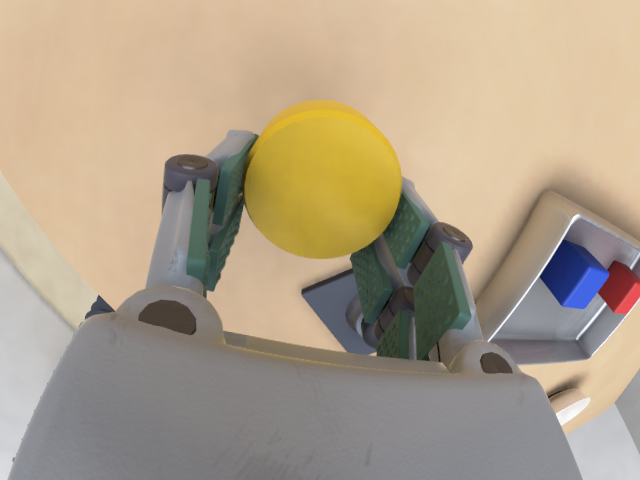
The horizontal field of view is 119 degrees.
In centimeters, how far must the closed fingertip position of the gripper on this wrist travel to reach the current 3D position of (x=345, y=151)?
3.8

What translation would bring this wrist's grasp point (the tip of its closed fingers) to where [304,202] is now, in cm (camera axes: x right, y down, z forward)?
(-0.1, -0.4, -1.9)

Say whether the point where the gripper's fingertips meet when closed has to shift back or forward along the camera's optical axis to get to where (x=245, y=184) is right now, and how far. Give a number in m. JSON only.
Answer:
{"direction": "back", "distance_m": 0.024}

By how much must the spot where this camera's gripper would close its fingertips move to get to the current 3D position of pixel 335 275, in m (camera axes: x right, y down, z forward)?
(0.017, 0.037, 0.118)

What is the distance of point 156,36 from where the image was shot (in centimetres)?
14.4

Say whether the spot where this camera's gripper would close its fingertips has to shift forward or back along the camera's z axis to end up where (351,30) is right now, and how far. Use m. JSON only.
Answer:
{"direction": "forward", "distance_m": 0.022}

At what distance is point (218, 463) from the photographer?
2.3 centimetres

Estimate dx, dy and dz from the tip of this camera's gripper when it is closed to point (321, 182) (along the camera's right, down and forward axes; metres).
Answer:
(0.005, -0.011, -0.023)

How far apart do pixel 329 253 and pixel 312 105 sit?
0.057m

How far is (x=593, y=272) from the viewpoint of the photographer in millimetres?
196

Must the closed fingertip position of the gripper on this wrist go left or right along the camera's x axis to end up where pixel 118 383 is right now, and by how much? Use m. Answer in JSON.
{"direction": "left", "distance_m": 0.017}

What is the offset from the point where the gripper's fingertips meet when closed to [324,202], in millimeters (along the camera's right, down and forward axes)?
(6, -4, -19)

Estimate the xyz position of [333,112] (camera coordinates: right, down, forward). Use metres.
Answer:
(0.004, -0.042, 0.095)

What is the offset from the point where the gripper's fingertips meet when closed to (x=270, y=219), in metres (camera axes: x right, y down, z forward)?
(-0.014, 0.001, -0.016)

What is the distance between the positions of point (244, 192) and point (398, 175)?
0.180 feet

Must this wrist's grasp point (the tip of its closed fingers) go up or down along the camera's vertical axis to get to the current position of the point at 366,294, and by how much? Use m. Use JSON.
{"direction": "down", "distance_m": 0.032}

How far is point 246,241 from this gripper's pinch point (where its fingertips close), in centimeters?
11.2

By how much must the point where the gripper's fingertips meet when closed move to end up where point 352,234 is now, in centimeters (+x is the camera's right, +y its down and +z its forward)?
(1.7, 0.7, -1.1)

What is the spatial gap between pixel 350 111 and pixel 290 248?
5.7 centimetres

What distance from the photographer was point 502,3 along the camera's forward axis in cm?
13.4
